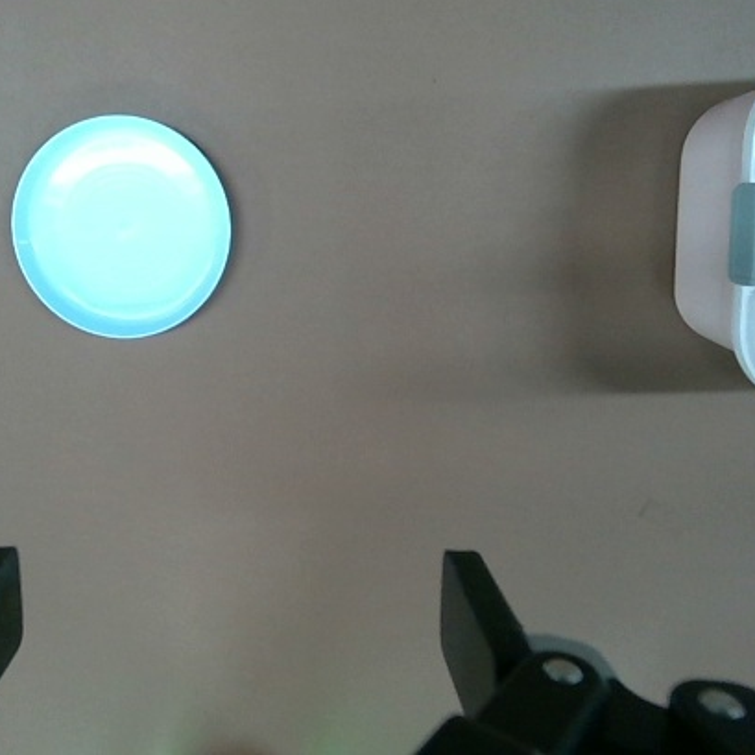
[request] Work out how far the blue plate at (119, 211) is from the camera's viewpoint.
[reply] The blue plate at (119, 211) sits about 60.2 centimetres away.
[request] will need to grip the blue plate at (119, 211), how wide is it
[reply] I'd estimate 18.3 centimetres.
